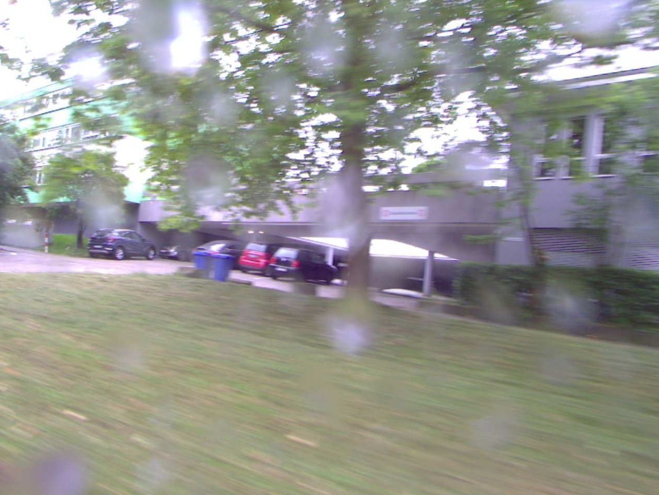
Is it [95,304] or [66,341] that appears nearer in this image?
[66,341]

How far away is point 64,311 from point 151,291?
3.64 metres

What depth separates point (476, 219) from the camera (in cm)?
1959

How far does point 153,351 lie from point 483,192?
1207cm

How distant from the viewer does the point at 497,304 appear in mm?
15853

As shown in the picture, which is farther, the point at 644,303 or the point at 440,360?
the point at 644,303

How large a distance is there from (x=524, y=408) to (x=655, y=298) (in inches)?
410

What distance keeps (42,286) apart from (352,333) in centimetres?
773

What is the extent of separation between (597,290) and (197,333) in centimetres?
1149

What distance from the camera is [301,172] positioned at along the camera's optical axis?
58.2 ft

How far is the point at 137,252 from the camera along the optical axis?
27.6m

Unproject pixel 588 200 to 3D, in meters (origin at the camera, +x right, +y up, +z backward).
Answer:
(8.36, 1.43, -17.29)

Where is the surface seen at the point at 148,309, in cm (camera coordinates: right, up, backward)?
(-350, -114, -964)

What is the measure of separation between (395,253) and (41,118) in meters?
30.4

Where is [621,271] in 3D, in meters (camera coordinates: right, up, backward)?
(7.79, -0.65, -14.20)

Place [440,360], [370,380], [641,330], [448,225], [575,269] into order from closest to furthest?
[370,380], [440,360], [641,330], [575,269], [448,225]

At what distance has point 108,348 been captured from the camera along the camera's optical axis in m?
6.42

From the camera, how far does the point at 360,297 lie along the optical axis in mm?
11325

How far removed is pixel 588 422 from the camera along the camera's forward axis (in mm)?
5274

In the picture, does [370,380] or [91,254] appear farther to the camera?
[91,254]

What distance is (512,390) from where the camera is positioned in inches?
245

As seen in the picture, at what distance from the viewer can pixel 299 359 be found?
670 centimetres

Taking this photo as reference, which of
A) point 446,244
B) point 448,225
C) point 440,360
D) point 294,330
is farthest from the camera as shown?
point 446,244
